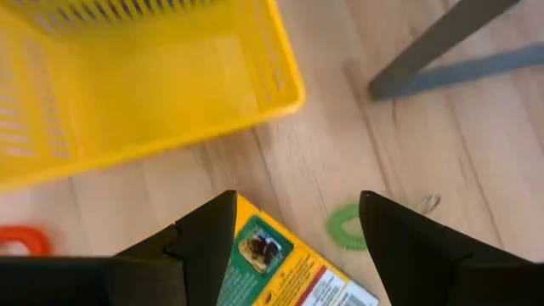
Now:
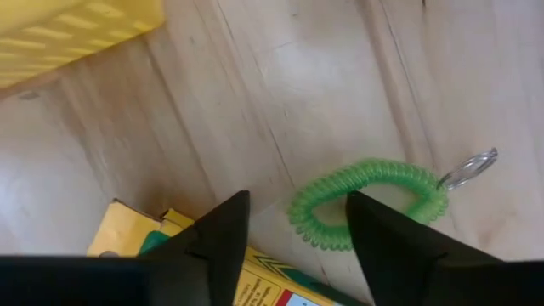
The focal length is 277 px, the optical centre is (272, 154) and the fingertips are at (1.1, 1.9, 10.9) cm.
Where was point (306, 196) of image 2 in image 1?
[335, 216]
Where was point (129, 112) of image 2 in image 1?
[238, 161]
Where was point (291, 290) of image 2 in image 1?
[326, 266]
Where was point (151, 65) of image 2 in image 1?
[254, 140]
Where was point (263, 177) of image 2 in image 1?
[309, 205]
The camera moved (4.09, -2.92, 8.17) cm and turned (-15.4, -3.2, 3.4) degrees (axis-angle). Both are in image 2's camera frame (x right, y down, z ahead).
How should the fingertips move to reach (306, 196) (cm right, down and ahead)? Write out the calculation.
In image 1: (335, 216)
Lens distortion: small
Without the rotation = (335, 216) rotated by (15.4, 3.2, -3.4) degrees = (351, 137)
Disparity in y = 137 - 196 = -59 px
Pixels from centre = 137 - 154 = -17 px
Depth = (focal length * move down - pixels from centre * move ahead) / disparity = (277 * (-2.92) - (-17) * 8.17) / (-59) = (-808.84 - (-138.89)) / (-59) = -669.95 / (-59) = 11.4 cm
Right of the camera = (x - centre x) * depth / focal length = (306 - 272) * 11.4 / 277 = 1.4 cm
Down from the camera = (y - centre y) * depth / focal length = (196 - 154) * 11.4 / 277 = 1.7 cm
Offset = (right, down, depth) - fingertips = (1.4, 1.7, 11.4) - (1.1, 1.9, 10.9) = (0.3, -0.2, 0.5) cm
If I closed now, would that point be between the fingertips? yes
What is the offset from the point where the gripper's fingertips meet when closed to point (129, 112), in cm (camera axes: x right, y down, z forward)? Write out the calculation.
In image 1: (238, 161)
Lens distortion: small
Without the rotation = (238, 161) rotated by (15.4, 3.2, -3.4) degrees = (251, 87)
Disparity in x = 251 - 129 = 122 px
Pixels from centre = 251 - 272 = -21 px
Depth = (focal length * move right - pixels from centre * move ahead) / disparity = (277 * 4.09 - (-21) * 8.17) / 122 = (1132.93 - (-171.57)) / 122 = 1304.5 / 122 = 10.7 cm
Right of the camera = (x - centre x) * depth / focal length = (129 - 272) * 10.7 / 277 = -5.5 cm
Down from the camera = (y - centre y) * depth / focal length = (112 - 154) * 10.7 / 277 = -1.6 cm
Offset = (right, down, depth) - fingertips = (-5.5, -1.6, 10.7) - (1.1, 1.9, 10.9) = (-6.6, -3.5, -0.2) cm
If I closed now, would that point be between the fingertips? no
